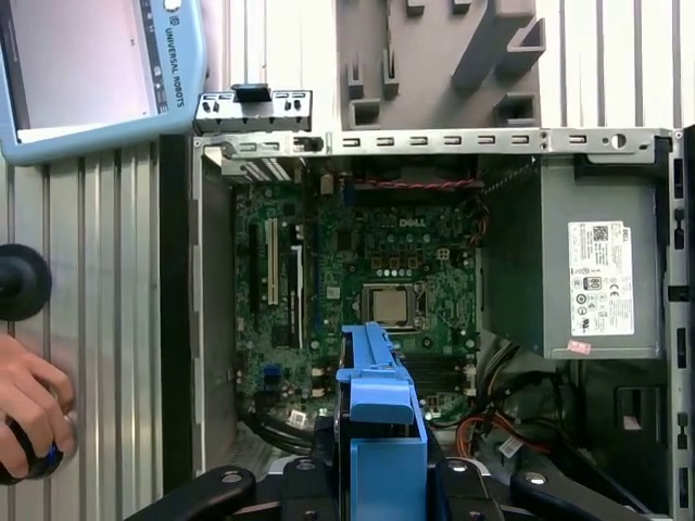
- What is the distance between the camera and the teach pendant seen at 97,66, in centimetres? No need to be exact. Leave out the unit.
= 43
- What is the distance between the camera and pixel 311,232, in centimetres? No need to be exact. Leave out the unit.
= 39
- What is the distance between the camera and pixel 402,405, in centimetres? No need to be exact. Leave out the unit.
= 12
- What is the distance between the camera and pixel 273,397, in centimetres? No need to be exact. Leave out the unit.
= 42
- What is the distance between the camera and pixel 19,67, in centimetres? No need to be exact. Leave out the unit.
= 43
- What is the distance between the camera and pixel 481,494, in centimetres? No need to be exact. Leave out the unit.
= 10
